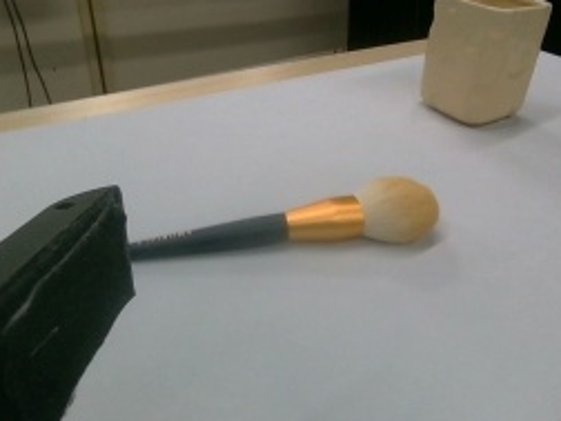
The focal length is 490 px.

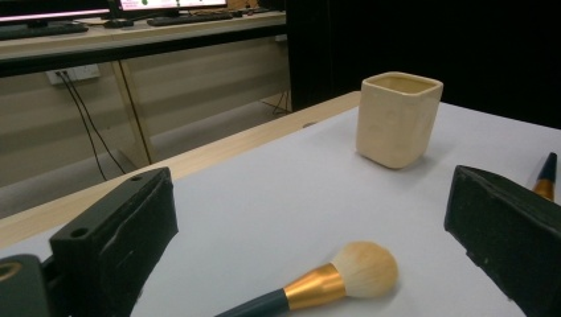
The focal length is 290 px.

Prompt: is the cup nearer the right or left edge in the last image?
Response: Right

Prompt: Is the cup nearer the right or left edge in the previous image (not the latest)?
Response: Right

